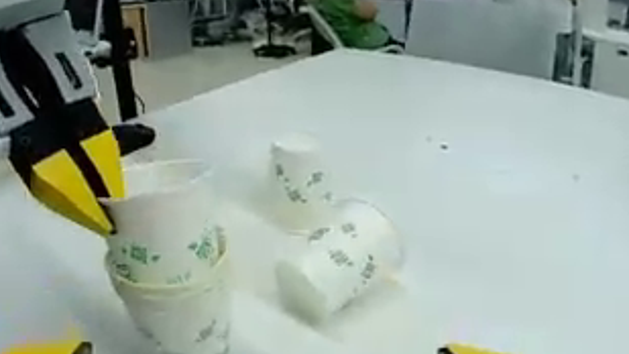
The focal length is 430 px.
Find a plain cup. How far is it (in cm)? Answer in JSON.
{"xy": [165, 241], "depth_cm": 20.5}
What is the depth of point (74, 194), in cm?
19.4
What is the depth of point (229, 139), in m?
0.654
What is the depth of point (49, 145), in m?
0.197
